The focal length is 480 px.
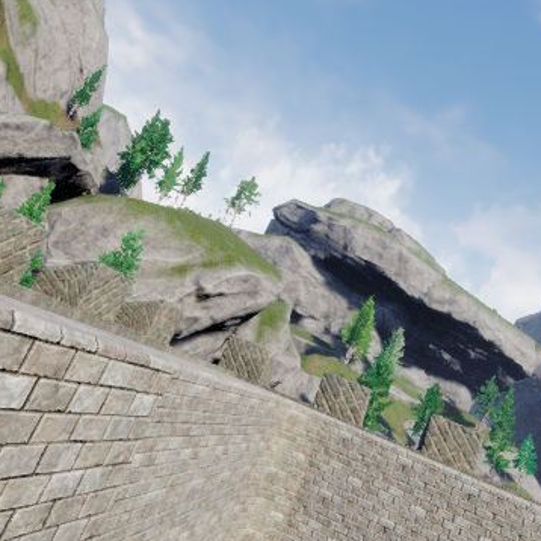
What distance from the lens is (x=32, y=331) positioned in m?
2.62

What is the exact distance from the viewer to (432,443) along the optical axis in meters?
12.6

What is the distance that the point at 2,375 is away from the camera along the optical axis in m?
2.54

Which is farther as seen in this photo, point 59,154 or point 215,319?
point 215,319

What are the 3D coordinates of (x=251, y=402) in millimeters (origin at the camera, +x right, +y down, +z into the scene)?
(-246, 1832, 7013)

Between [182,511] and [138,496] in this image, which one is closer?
[138,496]

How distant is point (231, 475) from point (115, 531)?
10.3 feet

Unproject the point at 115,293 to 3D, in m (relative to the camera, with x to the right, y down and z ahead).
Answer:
(-3.28, 0.45, 10.61)

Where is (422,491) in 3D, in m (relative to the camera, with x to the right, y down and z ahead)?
(2.62, 3.75, 8.48)

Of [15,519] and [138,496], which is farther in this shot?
[138,496]

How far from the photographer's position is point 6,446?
275 cm

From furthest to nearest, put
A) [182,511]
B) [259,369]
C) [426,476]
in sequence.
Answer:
1. [259,369]
2. [426,476]
3. [182,511]

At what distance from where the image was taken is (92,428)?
3470 mm

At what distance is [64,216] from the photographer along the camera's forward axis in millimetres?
46267

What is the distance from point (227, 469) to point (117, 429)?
3577 millimetres

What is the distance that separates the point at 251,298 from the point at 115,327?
44.2m

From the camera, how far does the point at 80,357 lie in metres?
3.07

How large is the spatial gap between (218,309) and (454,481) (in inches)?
1698

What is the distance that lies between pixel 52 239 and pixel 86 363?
45.9 m

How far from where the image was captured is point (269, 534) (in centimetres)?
876

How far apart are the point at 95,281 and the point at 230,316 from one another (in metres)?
43.7

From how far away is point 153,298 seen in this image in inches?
1779

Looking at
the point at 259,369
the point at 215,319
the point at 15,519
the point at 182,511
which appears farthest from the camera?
the point at 215,319
